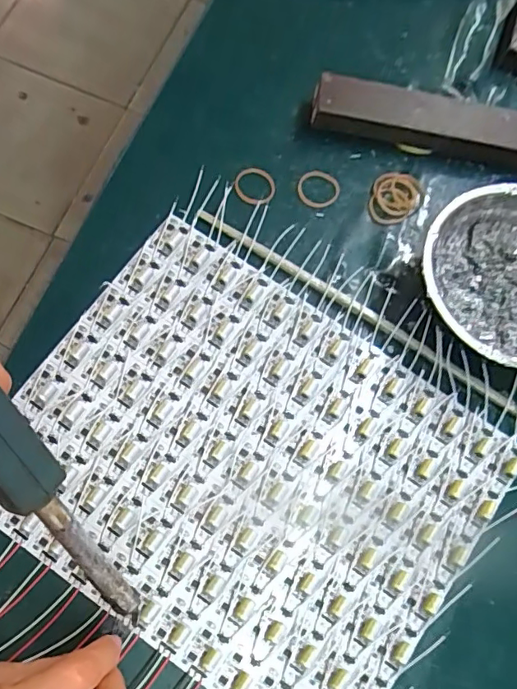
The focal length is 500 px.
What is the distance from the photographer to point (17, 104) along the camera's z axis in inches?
53.91

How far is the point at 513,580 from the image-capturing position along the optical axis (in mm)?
321

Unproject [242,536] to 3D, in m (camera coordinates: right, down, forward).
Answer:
(-0.010, 0.118, 0.291)

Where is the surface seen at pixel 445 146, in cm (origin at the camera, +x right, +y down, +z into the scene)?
(12.6, -13.2, 44.8)

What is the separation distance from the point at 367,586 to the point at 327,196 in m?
0.279

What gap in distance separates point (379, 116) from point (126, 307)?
0.233 meters

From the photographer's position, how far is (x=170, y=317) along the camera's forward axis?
350mm

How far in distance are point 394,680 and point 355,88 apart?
40.6 cm

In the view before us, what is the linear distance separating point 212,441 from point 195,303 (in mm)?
98

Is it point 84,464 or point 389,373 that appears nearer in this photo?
point 84,464

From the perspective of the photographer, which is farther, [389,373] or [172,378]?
[389,373]

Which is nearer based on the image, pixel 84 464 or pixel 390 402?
pixel 84 464

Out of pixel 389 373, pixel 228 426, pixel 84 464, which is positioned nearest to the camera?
pixel 84 464

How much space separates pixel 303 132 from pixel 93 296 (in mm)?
208

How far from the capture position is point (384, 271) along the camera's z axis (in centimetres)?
40.2

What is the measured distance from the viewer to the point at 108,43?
1.617m

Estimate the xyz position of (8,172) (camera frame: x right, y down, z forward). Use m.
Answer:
(-0.621, -0.402, 1.262)

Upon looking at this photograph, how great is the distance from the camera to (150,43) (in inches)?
65.77

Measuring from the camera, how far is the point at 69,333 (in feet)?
1.083

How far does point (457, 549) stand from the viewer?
0.318 meters

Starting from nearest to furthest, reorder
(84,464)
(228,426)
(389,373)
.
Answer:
1. (84,464)
2. (228,426)
3. (389,373)

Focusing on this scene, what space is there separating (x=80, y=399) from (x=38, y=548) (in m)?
0.099

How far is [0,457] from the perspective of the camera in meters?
0.176
